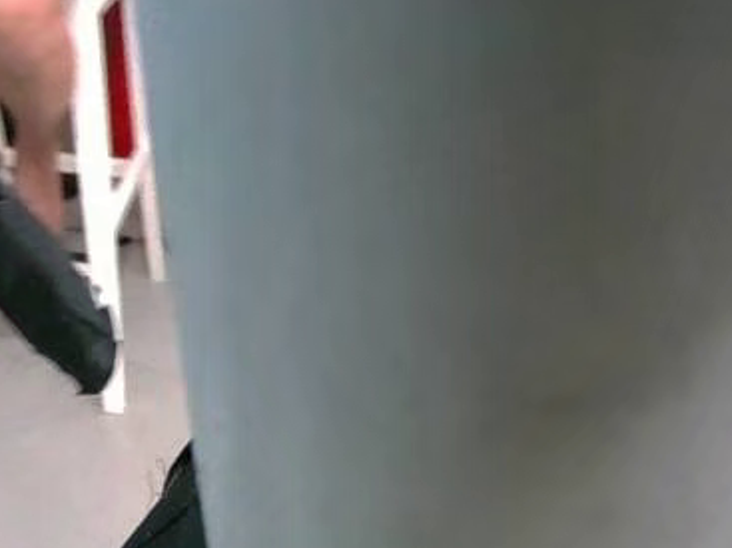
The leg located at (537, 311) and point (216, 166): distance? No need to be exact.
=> about 21 millimeters
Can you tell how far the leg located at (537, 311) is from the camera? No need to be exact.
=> about 45 millimeters
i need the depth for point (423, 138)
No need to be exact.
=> about 44 millimeters
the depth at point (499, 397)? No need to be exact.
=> about 47 millimeters
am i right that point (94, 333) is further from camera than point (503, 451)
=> yep
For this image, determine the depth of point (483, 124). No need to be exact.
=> about 44 millimeters
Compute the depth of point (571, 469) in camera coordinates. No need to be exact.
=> about 48 millimeters
